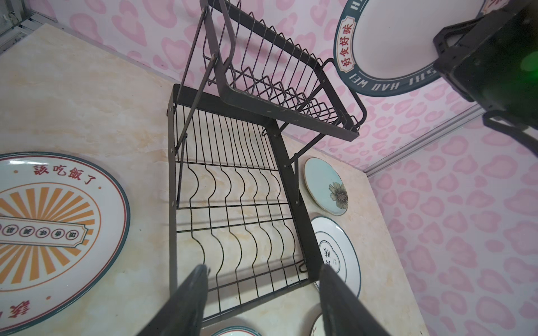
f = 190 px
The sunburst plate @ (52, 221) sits 320 mm from the gripper's fingertips.
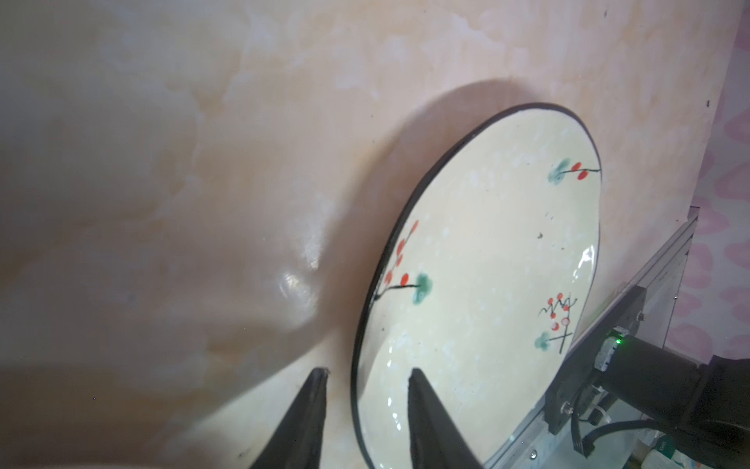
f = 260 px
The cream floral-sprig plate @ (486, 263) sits 91 mm from the gripper's fingertips.
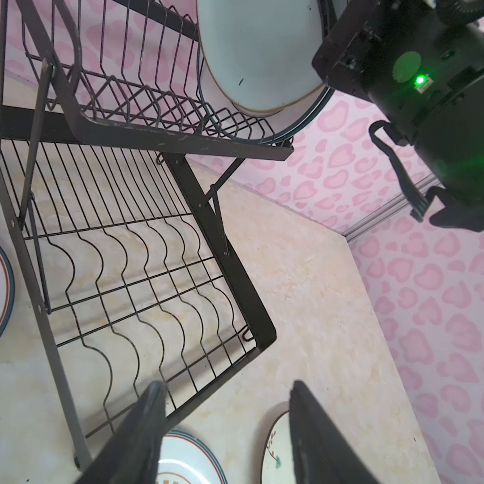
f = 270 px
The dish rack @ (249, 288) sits 360 mm from the gripper's fingertips.
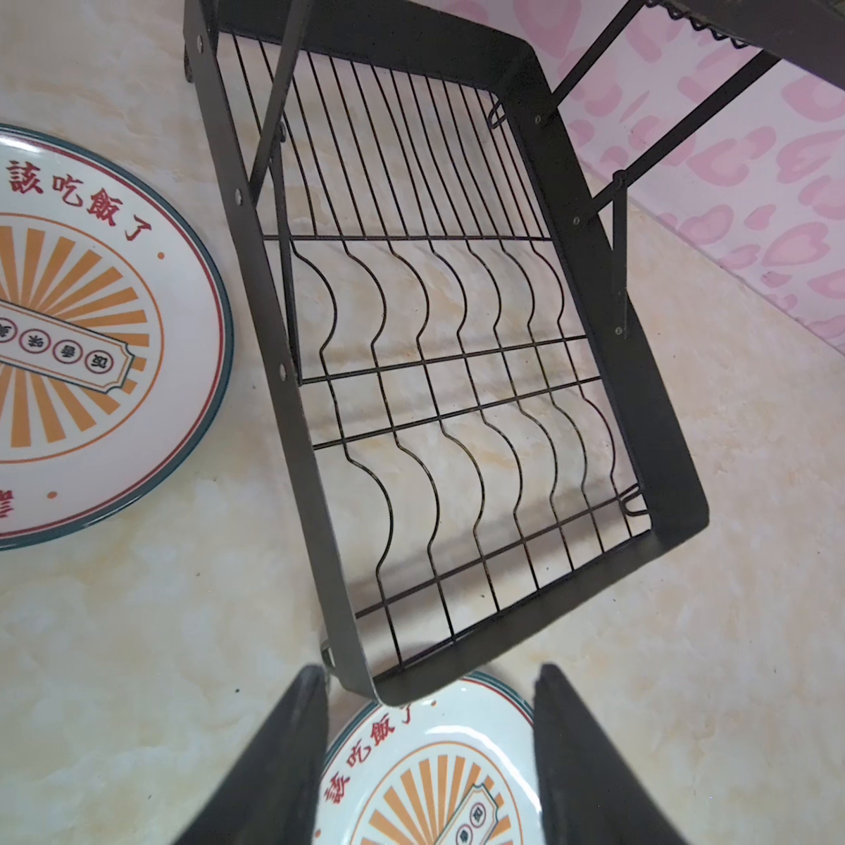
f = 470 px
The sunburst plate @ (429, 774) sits 227 mm from the gripper's fingertips.
